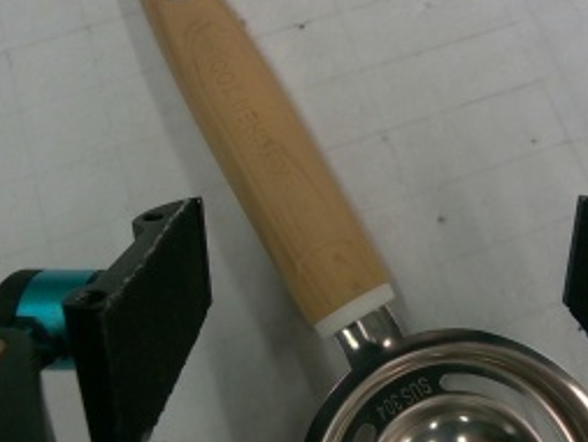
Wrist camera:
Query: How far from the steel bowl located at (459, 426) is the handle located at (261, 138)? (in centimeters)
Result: 8 centimeters
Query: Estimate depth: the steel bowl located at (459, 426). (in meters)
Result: 0.11 meters
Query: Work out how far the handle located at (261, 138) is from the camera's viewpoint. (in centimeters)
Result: 12 centimeters
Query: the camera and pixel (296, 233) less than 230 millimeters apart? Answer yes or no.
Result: yes
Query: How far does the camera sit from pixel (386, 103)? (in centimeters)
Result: 14 centimeters
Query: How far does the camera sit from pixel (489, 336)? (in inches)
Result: 4 inches
